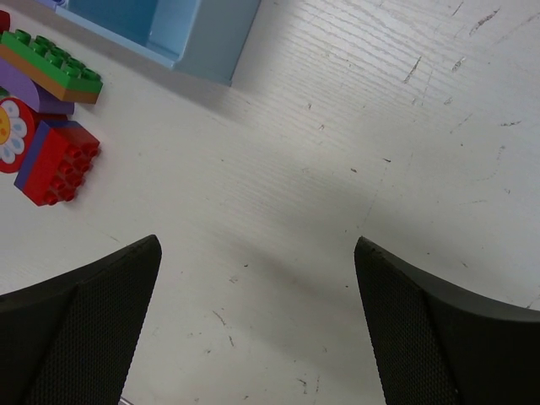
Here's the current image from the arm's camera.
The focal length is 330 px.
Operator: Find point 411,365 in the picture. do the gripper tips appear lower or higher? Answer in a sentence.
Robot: In the picture, the gripper tips appear higher than point 411,365.
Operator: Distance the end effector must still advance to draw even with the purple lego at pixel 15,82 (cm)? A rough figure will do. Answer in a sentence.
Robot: Looking down the gripper's axis, the fingertips are behind the purple lego at pixel 15,82 by 14 centimetres.
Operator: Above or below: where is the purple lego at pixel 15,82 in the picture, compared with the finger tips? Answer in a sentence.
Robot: In the picture, the purple lego at pixel 15,82 is above the finger tips.
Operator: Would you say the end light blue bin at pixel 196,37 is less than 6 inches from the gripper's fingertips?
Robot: yes
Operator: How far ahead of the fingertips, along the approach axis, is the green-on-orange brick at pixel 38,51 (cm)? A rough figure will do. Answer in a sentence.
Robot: Moving straight along its axis, the tool tip reaches the level of the green-on-orange brick at pixel 38,51 after 15 centimetres.
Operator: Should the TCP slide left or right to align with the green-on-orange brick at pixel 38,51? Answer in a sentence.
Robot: In the photo, the green-on-orange brick at pixel 38,51 is found to the left of the gripper.
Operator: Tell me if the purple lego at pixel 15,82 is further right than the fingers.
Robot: no
